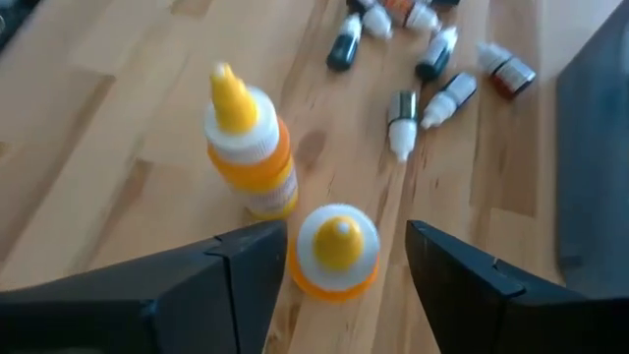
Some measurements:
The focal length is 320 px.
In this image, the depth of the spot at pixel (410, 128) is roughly 205mm.
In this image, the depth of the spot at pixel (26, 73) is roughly 235mm.
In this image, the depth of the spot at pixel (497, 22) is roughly 260mm.
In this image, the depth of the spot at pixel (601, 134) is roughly 184mm.
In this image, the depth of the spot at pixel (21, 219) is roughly 197mm.
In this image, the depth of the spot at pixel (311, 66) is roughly 241mm.
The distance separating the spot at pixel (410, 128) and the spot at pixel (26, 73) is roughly 283mm.
